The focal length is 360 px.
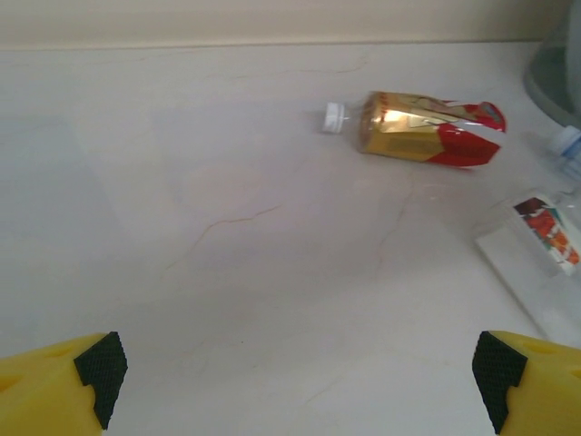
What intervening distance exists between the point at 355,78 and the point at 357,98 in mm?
43

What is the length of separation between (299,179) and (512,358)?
30.4 centimetres

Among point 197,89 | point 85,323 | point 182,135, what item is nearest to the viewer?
point 85,323

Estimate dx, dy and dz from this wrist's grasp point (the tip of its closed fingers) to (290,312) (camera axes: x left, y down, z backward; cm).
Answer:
(0.2, 4.2, -19.4)

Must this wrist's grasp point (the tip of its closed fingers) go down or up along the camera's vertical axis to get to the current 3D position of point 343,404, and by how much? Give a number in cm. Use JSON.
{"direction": "down", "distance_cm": 9.9}

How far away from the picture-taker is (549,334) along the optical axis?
30.0 cm

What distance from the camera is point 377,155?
401 millimetres

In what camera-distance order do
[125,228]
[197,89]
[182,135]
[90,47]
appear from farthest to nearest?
[90,47] > [197,89] > [182,135] > [125,228]

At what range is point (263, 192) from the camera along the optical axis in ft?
1.166

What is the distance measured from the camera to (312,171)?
14.86 inches

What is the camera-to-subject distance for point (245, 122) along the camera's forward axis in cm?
41.0

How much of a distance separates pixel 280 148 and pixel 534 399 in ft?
1.134

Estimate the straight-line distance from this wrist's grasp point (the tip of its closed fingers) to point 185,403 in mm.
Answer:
191

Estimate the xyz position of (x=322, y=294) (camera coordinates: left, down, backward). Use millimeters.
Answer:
(-27, 65, -300)

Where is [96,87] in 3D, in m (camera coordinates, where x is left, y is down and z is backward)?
(0.230, -0.153, -0.418)

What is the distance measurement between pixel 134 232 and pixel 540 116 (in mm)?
525

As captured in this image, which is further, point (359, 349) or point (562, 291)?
point (562, 291)

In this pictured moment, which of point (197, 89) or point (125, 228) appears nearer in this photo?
point (125, 228)

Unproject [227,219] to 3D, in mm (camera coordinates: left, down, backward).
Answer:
(59, 2, -333)

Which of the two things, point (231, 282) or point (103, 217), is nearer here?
point (231, 282)

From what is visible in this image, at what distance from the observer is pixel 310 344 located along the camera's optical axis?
27.5 cm

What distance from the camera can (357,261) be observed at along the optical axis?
0.322 m

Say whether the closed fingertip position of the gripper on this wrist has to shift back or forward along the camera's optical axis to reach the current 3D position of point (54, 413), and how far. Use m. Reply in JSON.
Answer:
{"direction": "back", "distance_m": 0.023}

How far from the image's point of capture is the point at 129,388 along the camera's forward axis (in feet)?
0.804

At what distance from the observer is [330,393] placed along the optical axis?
10.10 inches

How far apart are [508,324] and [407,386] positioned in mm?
111
